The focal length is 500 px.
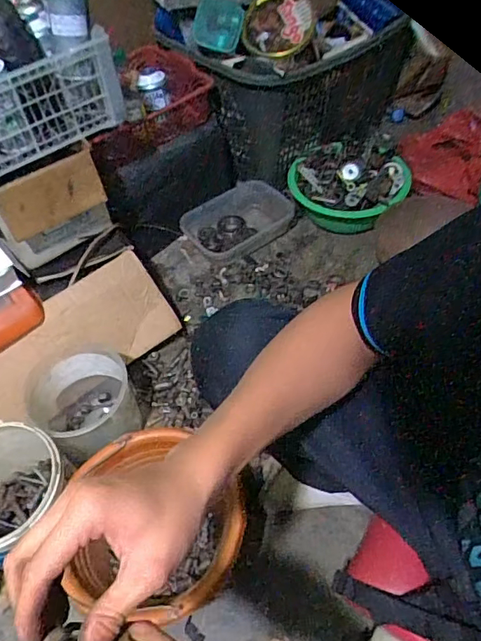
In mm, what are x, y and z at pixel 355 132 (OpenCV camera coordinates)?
(292, -480, 1277)

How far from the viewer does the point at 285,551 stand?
30.92 inches

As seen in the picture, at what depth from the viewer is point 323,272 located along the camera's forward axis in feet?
3.62

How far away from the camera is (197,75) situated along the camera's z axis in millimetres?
1016

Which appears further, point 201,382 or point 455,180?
point 455,180

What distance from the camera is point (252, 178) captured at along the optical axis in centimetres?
120.8

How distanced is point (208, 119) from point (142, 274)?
1.229 feet

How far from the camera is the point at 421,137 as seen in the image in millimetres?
1243

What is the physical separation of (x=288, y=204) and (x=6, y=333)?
694 millimetres

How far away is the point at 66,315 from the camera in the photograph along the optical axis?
91.1cm

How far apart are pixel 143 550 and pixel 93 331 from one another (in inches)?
27.22

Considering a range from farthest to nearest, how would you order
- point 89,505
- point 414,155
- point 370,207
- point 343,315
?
point 414,155 > point 370,207 > point 343,315 > point 89,505

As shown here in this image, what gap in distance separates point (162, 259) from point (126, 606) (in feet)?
3.03

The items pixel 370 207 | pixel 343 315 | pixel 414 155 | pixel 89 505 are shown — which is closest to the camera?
pixel 89 505

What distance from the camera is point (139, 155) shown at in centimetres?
101.1

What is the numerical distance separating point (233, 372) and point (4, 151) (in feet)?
1.81

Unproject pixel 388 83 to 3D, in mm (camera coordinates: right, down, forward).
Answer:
(369, -591, 1252)

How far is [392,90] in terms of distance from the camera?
4.193 ft

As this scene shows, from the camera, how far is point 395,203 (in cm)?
108.0

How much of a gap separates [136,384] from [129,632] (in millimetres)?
675

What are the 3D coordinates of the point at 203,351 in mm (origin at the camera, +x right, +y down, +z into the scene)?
(-75, 63, 1014)

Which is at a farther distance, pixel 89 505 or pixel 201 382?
pixel 201 382

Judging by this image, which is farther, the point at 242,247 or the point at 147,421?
the point at 242,247
